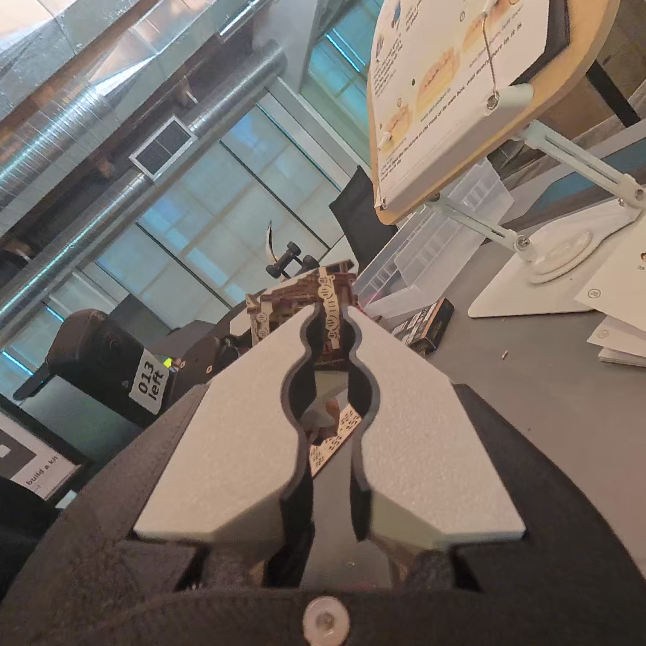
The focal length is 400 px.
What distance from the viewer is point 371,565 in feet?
0.996

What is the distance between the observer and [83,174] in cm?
419.2

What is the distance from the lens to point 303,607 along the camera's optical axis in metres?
0.049

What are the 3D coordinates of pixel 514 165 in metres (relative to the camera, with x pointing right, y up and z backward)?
(1.880, 1.511, -3.989)

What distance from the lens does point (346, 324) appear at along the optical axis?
12.2 cm

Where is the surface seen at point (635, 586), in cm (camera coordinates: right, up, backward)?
(4.5, -3.8, -5.4)

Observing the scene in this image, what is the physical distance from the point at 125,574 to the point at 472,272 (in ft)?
2.105

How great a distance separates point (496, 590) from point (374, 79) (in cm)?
59.7

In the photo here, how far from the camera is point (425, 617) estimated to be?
0.047m

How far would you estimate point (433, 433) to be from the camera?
0.079 m

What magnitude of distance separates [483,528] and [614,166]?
60.8cm

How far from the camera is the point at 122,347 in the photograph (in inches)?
10.46

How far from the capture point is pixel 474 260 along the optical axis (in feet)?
2.192

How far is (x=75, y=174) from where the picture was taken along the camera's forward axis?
4089 mm

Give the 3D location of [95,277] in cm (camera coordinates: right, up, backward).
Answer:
(-278.4, 52.5, -504.7)
